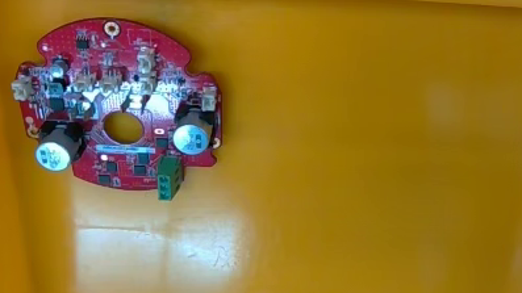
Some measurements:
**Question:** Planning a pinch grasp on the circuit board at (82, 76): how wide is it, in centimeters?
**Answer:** 9.0

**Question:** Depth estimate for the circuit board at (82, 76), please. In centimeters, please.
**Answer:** 22.5

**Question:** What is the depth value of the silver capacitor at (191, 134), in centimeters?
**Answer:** 22.2

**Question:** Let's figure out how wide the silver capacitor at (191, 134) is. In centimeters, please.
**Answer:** 1.7

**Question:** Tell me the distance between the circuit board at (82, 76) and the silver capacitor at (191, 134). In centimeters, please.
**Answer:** 5.5

